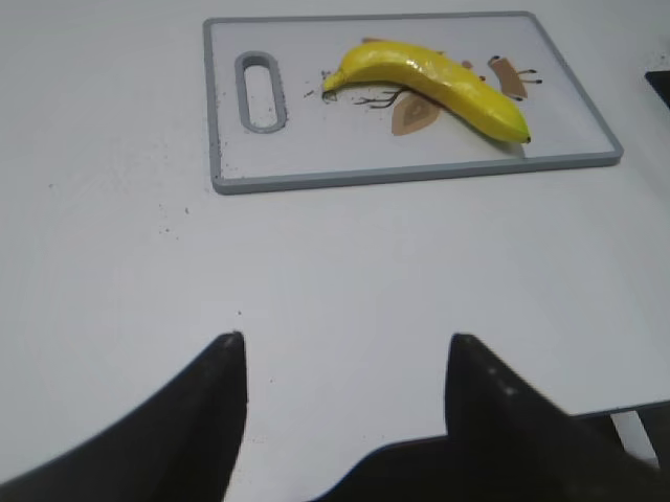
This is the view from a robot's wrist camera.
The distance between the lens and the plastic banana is 46 cm.
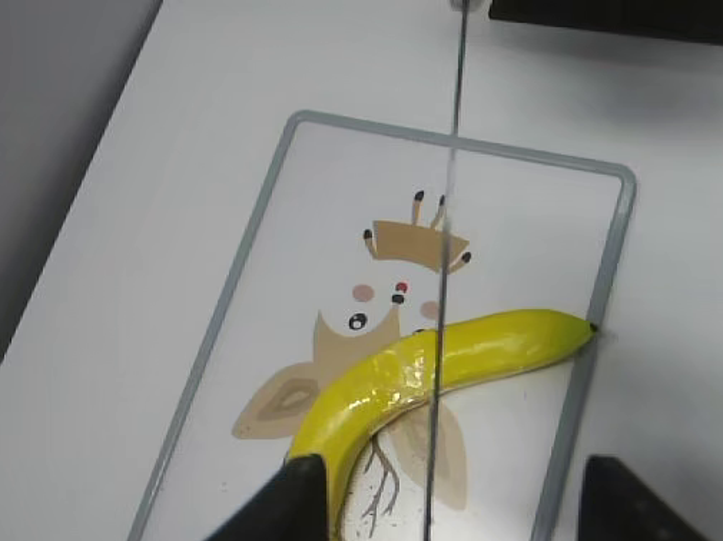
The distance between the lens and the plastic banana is 35 cm.
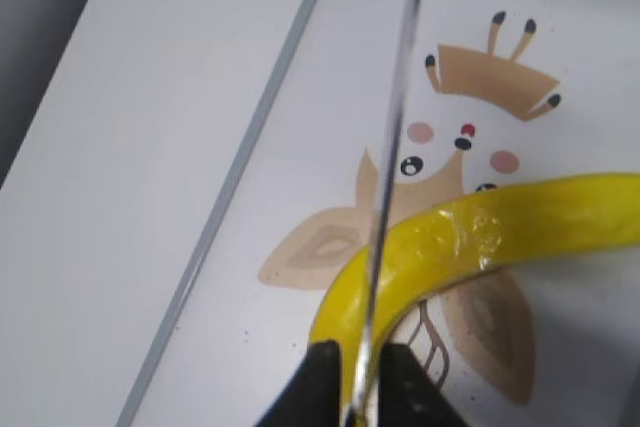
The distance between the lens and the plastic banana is 25 cm.
